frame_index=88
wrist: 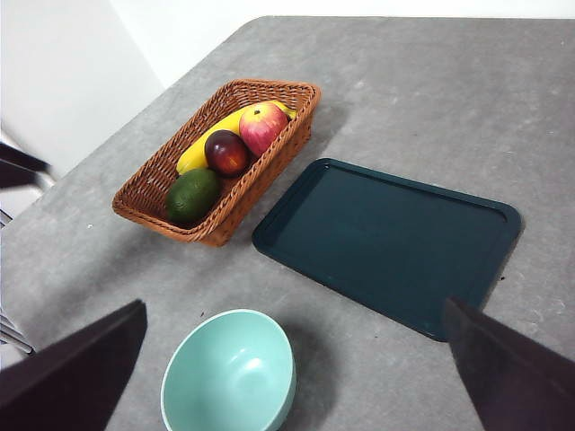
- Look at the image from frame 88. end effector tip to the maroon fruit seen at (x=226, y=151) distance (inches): 17.5
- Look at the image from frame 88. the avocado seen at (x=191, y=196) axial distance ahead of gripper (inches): 15.1
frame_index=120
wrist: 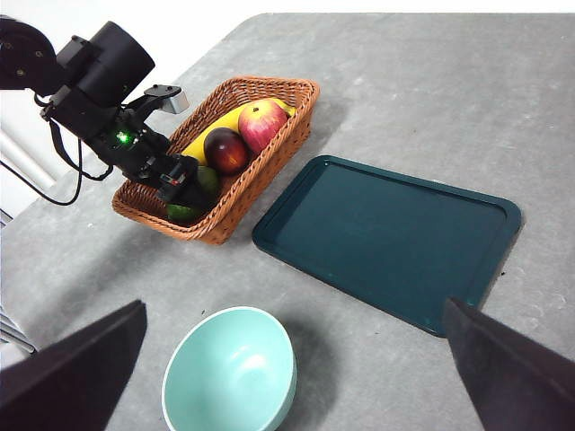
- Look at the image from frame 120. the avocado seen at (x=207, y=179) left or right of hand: left
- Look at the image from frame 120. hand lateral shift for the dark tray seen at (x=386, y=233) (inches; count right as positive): 3.9
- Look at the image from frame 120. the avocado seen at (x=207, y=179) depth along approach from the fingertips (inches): 15.7
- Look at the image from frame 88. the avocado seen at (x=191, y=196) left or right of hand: left
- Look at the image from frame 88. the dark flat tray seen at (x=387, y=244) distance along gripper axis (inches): 11.4
